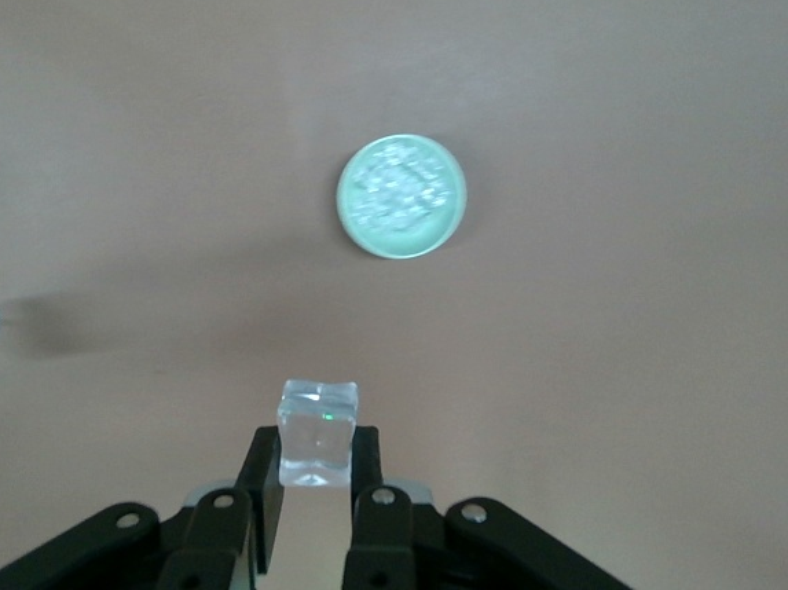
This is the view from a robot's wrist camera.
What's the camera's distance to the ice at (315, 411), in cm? ~15.6 cm
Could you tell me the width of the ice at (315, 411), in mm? ~21 mm
